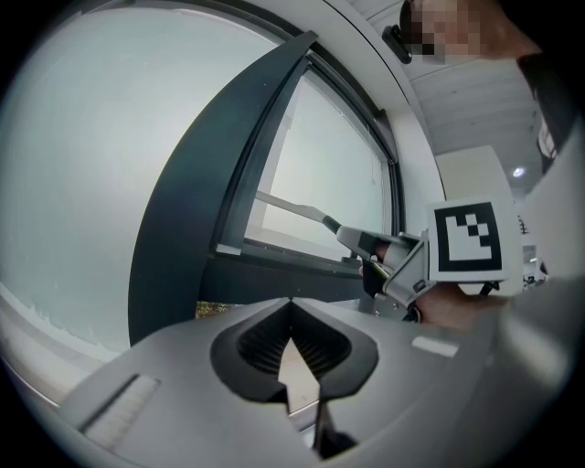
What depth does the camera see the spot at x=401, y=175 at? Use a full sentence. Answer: The spot at x=401, y=175 lies at roughly 743 mm from the camera.
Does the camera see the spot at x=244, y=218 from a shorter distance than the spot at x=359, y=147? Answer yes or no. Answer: yes
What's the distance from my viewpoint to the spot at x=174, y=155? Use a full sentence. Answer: The spot at x=174, y=155 sits 108 mm from the camera.
